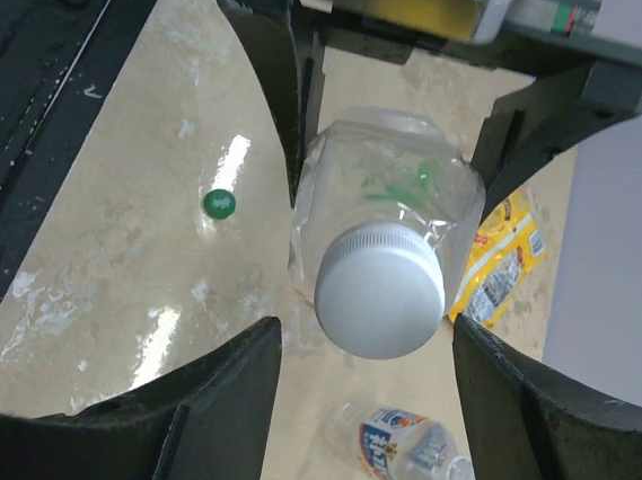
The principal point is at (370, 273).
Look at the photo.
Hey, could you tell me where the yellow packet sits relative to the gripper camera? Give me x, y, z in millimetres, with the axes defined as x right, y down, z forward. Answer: (207, -35, 665)
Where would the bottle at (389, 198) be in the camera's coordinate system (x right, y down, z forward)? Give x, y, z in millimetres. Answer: (7, -27, 165)
